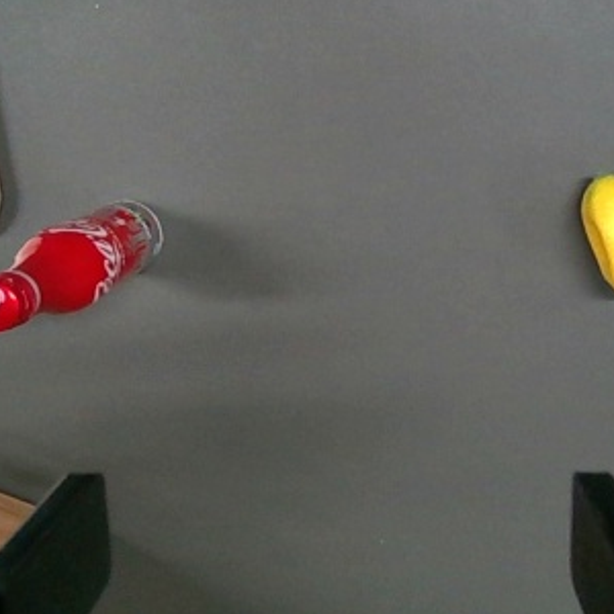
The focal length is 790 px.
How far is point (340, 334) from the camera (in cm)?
57.6
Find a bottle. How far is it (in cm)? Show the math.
Location: (74, 269)
Opposite edges: (45, 229), (84, 306)
Size in pixels = sqrt((84 - 45)**2 + (306 - 229)**2) = 86 px
Real size ~ 5.2 cm
Distance = focal length * real size / size in pixels = 790 * 5.2 / 86 = 47.8 cm
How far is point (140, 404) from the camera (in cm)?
59.0
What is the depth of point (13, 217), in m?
0.57
